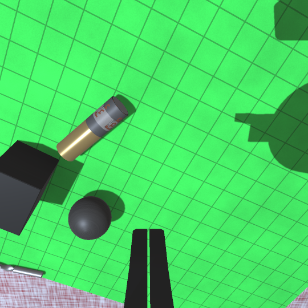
1. What's the depth to the ball at (89, 218) in m?
0.262
2. Measure the straight-line distance from the block at (14, 187) to the spot at (231, 74). Answer in m.
0.204
3. What's the depth of the block at (14, 187) in this frame in m?
0.226
4. Depth to the battery at (92, 129), please. Answer in m.
0.242
